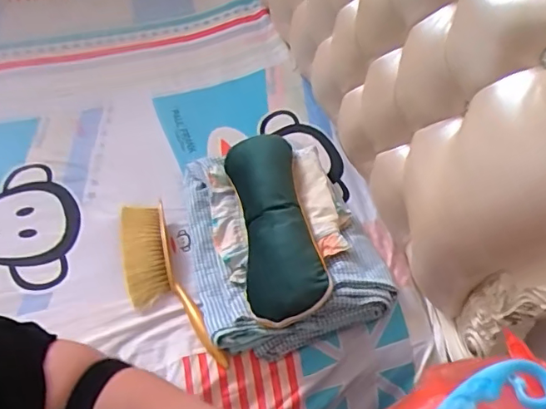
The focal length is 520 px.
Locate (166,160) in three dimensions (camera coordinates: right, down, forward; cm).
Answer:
(-24.2, -9.9, 118.7)

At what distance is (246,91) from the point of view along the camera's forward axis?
129.5 cm

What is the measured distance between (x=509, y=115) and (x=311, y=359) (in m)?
0.502

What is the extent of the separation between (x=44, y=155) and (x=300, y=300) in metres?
0.701

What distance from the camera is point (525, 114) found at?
1.825ft

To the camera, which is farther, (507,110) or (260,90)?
(260,90)

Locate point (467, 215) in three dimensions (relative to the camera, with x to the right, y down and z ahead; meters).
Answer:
(0.260, 0.015, 0.702)

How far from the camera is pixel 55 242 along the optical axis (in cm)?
102.8

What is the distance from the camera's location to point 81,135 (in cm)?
116.5

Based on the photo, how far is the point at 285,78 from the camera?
4.304 feet

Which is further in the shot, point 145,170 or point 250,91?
point 250,91

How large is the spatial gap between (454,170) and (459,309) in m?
0.253

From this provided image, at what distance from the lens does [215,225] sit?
1.020m

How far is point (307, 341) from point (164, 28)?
0.983 metres

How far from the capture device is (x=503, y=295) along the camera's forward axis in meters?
0.710

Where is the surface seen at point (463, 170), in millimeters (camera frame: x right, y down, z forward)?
(247, -44, 682)

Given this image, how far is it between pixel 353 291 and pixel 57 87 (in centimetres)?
90.6

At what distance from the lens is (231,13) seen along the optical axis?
4.927 ft

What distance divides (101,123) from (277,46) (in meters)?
0.479

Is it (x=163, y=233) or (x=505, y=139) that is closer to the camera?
(x=505, y=139)

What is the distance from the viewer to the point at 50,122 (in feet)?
4.113

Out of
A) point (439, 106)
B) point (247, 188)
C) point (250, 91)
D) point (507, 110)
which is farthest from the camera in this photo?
point (250, 91)

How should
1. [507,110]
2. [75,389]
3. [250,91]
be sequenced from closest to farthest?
[75,389] < [507,110] < [250,91]
